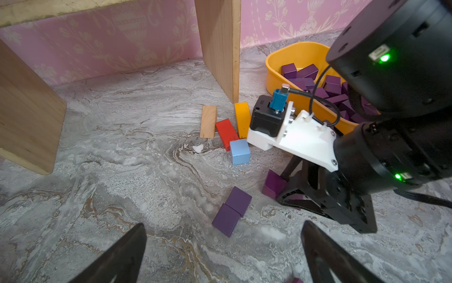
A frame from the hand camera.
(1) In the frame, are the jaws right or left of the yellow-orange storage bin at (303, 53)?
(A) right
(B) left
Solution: (B) left
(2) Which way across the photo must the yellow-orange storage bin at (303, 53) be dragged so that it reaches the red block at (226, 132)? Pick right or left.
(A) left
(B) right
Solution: (A) left
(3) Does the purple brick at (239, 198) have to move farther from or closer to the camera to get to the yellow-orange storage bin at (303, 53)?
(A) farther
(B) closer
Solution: (A) farther
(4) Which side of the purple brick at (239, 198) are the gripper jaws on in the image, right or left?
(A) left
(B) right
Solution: (A) left
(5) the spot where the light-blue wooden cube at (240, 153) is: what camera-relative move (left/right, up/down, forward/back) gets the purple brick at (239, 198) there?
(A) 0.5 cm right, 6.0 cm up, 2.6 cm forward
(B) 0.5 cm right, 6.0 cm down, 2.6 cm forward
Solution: (A) 0.5 cm right, 6.0 cm up, 2.6 cm forward
